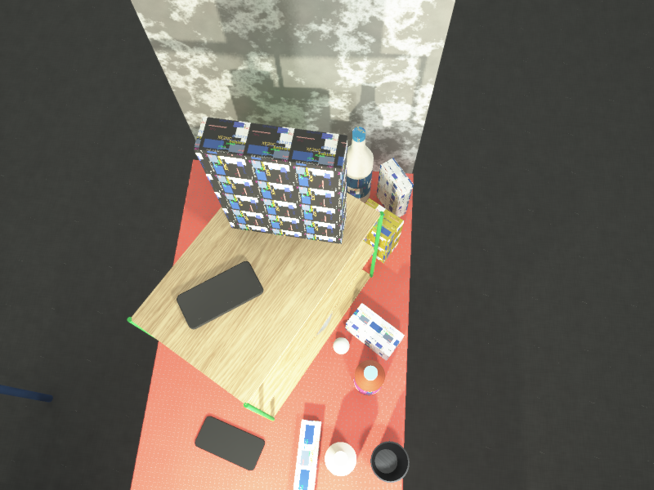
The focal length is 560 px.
Query: Check: the cup near (389, 461) nearer than 70cm to camera? Return a boolean.
Result: false
Query: What is the depth value of the surface at (357, 182)? Tell me briefly.
Result: Around 138cm.
Query: Checking: how far is the bottle near (369, 377) from my camera right now? Tell me briefly.
Result: Close to 120cm.
Query: What's the camera depth reading for the phone near (219, 295)? Answer in a sentence.
Result: It's roughly 100cm from the lens.
Query: Tell me how far into the scene the box near (374, 331) sits, measured from the camera. Tell me briefly.
Result: Approximately 131cm.
Query: What's the distance to the surface at (548, 311) from the camera position? Answer in a sentence.
Result: I'd estimate 230cm.
Query: How much farther than the surface at (248, 305) is the surface at (467, 250) from the camera? Tell me briefly.
Result: Roughly 139cm farther from the camera.
